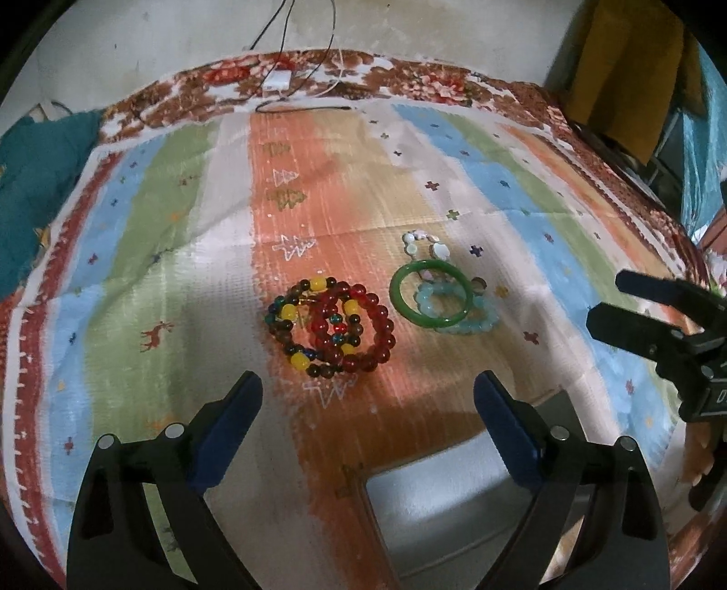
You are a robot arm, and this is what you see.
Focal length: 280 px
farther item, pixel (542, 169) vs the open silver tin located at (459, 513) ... pixel (542, 169)
